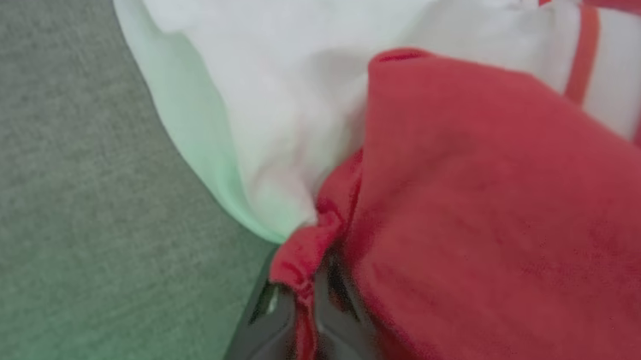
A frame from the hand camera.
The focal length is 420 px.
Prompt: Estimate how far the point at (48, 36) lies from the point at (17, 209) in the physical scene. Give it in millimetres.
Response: Roughly 43 millimetres

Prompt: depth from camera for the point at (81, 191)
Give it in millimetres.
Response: Roughly 95 millimetres

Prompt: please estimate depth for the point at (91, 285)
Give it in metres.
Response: Roughly 0.092 metres

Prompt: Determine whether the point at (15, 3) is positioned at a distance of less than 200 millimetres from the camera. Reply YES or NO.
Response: YES

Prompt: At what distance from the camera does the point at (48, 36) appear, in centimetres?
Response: Roughly 10.1 centimetres

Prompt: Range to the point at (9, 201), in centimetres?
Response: Roughly 9.7 centimetres

